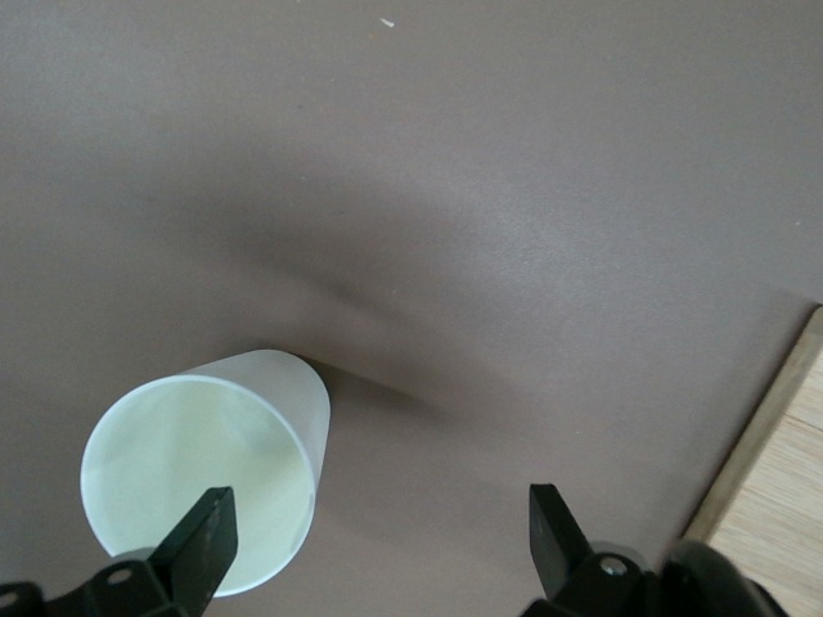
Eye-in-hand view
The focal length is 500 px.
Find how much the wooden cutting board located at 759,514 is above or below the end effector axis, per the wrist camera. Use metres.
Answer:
down by 0.039
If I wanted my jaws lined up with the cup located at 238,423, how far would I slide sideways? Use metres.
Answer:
left by 0.072
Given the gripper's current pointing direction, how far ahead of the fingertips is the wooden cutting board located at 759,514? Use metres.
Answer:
0.054
